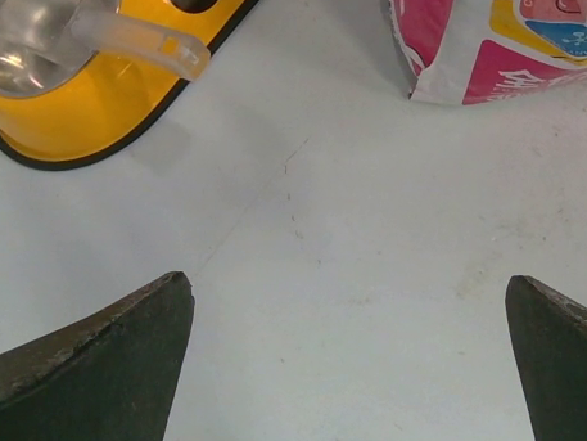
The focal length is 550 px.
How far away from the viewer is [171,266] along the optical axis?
1.280 ft

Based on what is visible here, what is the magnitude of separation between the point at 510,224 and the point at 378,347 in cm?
10.7

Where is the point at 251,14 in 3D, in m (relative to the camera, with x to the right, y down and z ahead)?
(-0.031, -0.156, 0.424)

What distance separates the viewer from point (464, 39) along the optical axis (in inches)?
10.36

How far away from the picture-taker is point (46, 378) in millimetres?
85

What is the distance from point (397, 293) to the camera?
1.078ft

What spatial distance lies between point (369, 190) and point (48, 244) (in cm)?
24.9

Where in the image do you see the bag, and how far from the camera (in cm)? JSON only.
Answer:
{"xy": [574, 1], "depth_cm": 20.2}

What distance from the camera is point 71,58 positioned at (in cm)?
42.4

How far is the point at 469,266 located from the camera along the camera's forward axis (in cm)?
31.6

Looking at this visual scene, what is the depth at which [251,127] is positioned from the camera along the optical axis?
1.304 ft

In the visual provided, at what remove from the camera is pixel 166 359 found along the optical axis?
5.35 inches

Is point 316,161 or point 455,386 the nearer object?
point 455,386

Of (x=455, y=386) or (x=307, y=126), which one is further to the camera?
(x=307, y=126)

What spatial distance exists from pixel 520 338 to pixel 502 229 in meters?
0.197

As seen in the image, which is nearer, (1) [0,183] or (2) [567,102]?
(2) [567,102]

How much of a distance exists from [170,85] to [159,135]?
39 millimetres

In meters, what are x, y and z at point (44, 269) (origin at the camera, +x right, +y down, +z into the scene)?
(-0.183, 0.036, 0.430)
